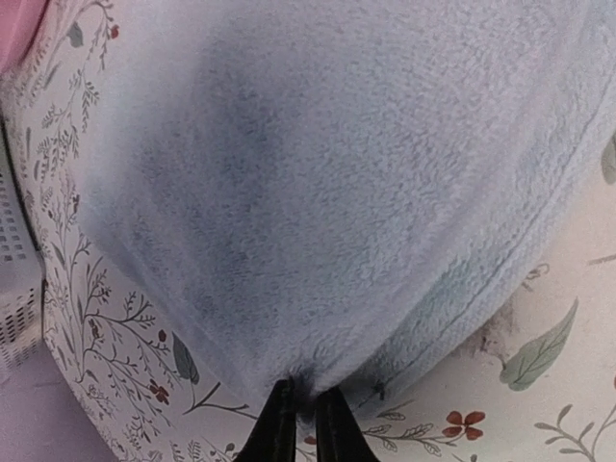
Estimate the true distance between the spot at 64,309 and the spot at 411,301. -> Approx. 28 cm.
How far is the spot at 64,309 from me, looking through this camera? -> Approx. 22 cm.
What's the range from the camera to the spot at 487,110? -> Approx. 7 cm.
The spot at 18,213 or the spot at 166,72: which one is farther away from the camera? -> The spot at 18,213.
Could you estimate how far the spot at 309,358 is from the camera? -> Approx. 11 cm.
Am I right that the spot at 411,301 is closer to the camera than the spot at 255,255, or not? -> Yes.
